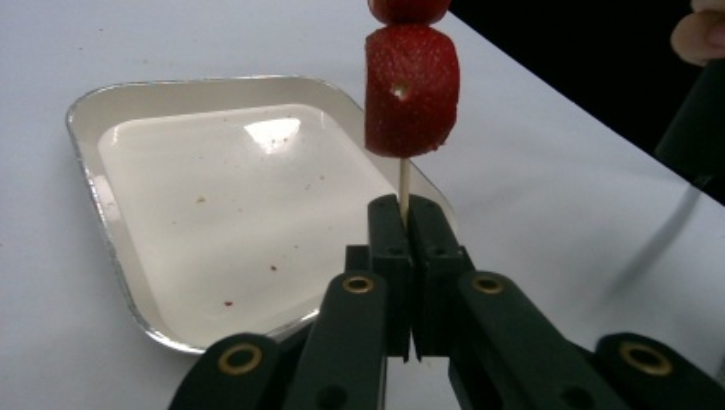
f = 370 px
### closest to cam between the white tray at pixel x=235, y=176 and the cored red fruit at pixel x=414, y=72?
The cored red fruit is closest.

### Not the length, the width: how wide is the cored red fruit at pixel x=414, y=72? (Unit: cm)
roughly 2.1 cm

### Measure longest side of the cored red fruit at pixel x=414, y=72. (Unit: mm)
My estimate is 29 mm.

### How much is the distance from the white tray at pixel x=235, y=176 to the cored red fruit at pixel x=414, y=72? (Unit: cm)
About 13.2 cm.

